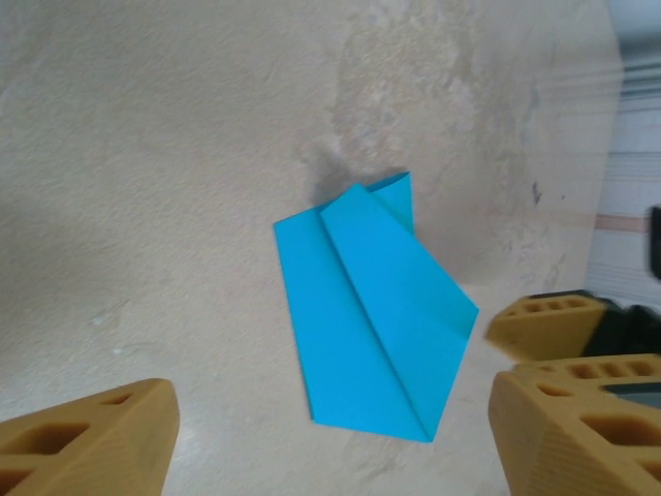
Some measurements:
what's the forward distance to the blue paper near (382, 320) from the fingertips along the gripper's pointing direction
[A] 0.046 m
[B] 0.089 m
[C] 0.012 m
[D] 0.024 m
B
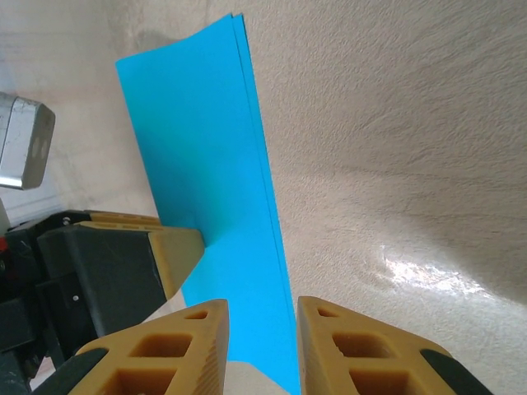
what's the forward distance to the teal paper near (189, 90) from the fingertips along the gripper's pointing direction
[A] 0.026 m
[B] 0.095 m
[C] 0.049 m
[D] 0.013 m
B
